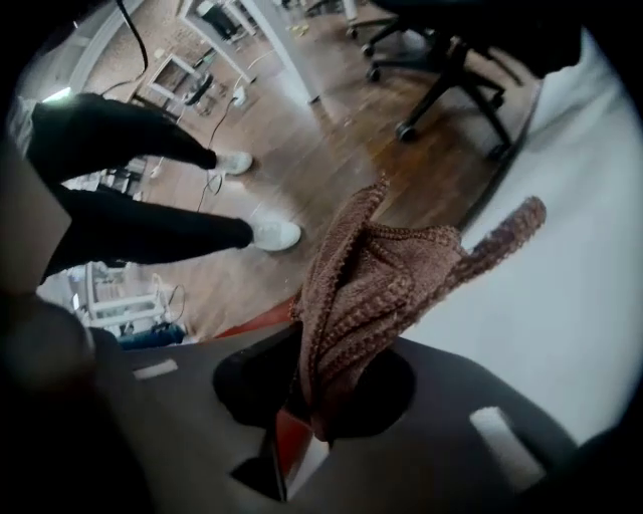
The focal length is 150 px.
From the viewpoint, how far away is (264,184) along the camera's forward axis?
0.517 meters

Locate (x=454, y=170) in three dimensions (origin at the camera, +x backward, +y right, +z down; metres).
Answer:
(-0.326, 0.387, -0.249)

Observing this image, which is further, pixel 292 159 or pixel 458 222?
pixel 292 159

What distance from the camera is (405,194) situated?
1.255ft

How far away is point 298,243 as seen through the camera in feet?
1.564

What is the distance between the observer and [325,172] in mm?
455

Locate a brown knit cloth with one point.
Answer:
[387,276]

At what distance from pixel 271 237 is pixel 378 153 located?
17.13 inches

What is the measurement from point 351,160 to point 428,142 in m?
0.255

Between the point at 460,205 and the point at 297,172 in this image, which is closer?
the point at 460,205

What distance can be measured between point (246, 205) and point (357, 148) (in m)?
0.448

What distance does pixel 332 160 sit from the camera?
17.72 inches

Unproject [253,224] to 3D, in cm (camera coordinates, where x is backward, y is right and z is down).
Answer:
(-51.9, -25.0, -11.1)

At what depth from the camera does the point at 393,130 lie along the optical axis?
14.93 inches

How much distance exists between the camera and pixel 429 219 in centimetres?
36.2

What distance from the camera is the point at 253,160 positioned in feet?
1.753

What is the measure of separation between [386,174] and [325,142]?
246 mm
